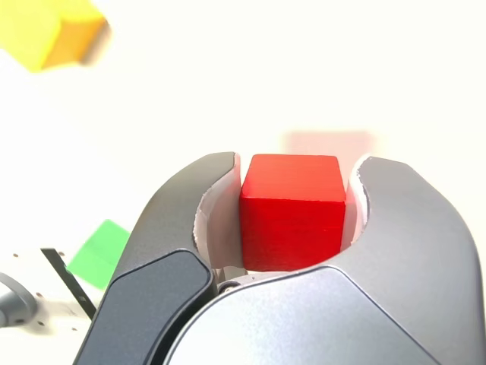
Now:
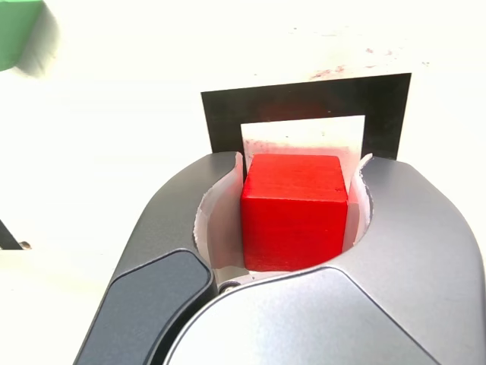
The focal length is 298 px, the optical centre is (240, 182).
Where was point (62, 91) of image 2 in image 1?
hidden
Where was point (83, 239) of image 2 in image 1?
hidden
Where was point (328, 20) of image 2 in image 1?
hidden
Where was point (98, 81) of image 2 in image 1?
hidden
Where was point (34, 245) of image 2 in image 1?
hidden
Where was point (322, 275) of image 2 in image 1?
on the gripper
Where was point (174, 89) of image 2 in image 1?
hidden
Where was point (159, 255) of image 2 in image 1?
on the gripper
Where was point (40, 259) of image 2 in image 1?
hidden
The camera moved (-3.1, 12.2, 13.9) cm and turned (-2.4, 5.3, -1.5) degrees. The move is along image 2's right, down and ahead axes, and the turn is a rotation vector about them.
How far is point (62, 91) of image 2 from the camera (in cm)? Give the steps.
In image 1: hidden, so can't triangulate
Depth by eye ≈ 15.6 cm
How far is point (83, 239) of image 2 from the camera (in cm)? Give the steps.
In image 1: hidden, so can't triangulate
Depth by eye ≈ 21.9 cm
